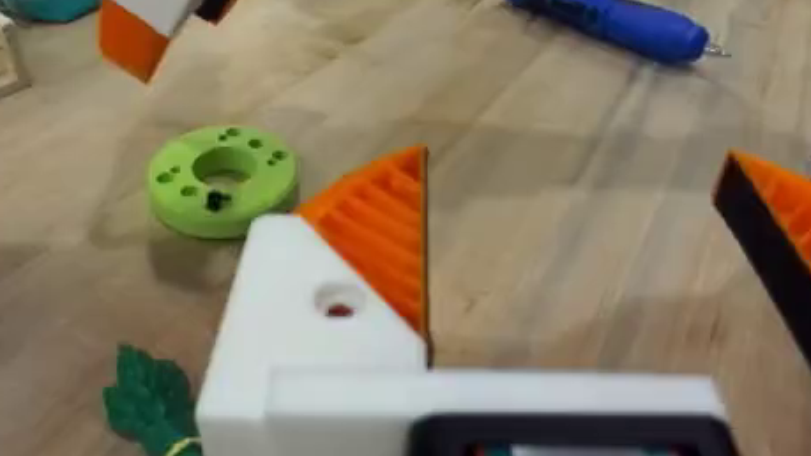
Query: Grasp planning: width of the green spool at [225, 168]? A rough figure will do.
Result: 8 cm
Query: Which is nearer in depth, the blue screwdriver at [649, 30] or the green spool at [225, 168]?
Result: the green spool
